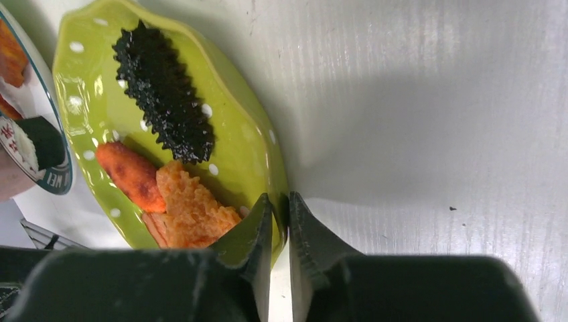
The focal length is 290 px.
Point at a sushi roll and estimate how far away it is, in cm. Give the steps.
Position in the image: (36, 134)
Endpoints: (32, 118), (46, 168)
Apparent size = √((46 − 32)² + (168 − 118)²) = 52 px
Physical size ≈ 4.9 cm
Depth = focal length × physical size / apparent size = 290 × 4.9 / 52 = 27.3 cm
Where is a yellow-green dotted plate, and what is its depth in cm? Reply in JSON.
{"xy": [241, 174], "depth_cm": 15.9}
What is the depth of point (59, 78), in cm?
18.7
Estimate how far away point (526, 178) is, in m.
0.096
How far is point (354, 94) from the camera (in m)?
0.115
